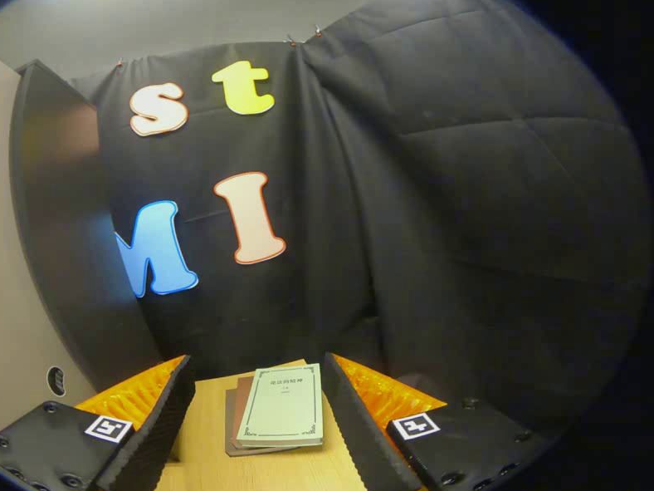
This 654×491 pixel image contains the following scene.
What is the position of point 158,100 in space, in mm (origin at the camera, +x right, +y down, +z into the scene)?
(-524, -575, 631)

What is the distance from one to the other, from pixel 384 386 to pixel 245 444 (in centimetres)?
51.0

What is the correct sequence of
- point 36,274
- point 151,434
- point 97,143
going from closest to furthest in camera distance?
point 151,434
point 36,274
point 97,143

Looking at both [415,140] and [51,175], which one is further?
[415,140]

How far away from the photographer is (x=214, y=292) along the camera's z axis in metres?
0.755

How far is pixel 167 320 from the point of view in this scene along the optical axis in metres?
0.692

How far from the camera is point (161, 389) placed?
0.268ft

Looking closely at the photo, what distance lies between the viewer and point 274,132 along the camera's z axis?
2.619 feet

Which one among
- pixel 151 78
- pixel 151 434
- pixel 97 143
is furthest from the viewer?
pixel 151 78

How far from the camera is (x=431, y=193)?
2.007ft

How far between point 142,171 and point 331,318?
0.830 metres

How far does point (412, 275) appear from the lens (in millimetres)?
698

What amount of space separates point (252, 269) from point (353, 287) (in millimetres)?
329

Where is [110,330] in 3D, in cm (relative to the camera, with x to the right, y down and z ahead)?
(-37.2, 17.7, 33.0)

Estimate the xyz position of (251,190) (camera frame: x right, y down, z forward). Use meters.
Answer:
(-0.230, -0.196, 0.782)

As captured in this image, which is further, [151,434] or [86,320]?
[86,320]

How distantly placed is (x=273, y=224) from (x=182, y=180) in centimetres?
32.9

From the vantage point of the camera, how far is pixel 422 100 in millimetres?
534

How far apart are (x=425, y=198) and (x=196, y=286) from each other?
71.3 cm

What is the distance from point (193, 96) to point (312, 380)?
40.79 inches

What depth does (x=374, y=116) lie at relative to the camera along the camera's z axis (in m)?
0.652

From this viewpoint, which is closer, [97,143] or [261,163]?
[97,143]

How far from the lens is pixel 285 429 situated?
40.8 cm
